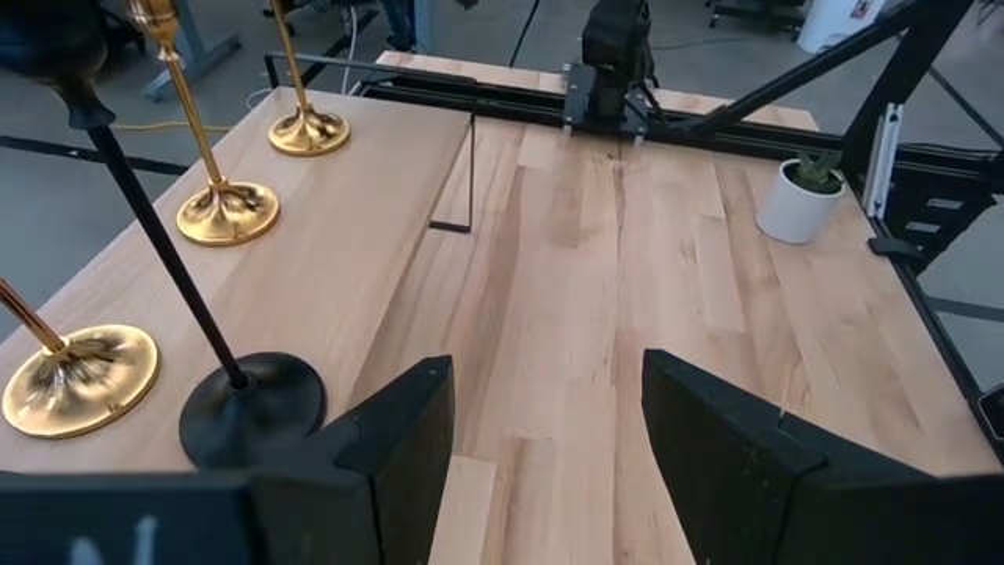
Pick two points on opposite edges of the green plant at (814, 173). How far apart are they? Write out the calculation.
Actual span: about 4.4 cm
Edges: (794, 173), (833, 173)
Apparent span = 833 - 794 = 39 px
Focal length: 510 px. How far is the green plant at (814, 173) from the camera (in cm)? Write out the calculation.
Depth = focal length * actual span / apparent span = 510 * 4.4 / 39 = 57.5 cm
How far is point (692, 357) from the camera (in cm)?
49.6
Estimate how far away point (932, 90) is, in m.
2.925
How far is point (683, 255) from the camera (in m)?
0.597
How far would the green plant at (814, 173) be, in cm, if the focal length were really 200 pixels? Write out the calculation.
Depth = focal length * actual span / apparent span = 200 * 4.4 / 39 = 22.6 cm
